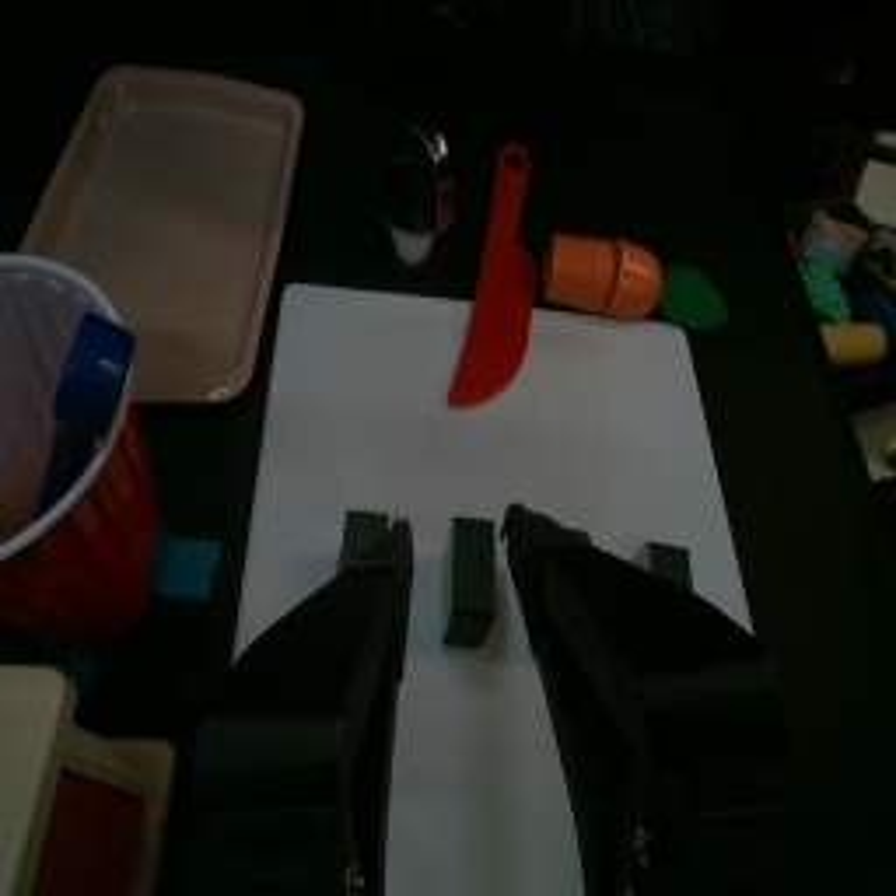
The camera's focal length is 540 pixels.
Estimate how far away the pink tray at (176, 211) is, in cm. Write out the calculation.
Actual size ≈ 14.3 cm
Opposite edges: (37, 207), (273, 260)
Size in the image = sqrt((273 - 37)^2 + (260 - 207)^2) = 242 px
Depth = focal length * actual size / size in the image = 540 * 14.3 / 242 = 31.9 cm
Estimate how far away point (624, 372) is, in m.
0.333
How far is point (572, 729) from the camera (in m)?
0.109
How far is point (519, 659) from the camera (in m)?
0.260
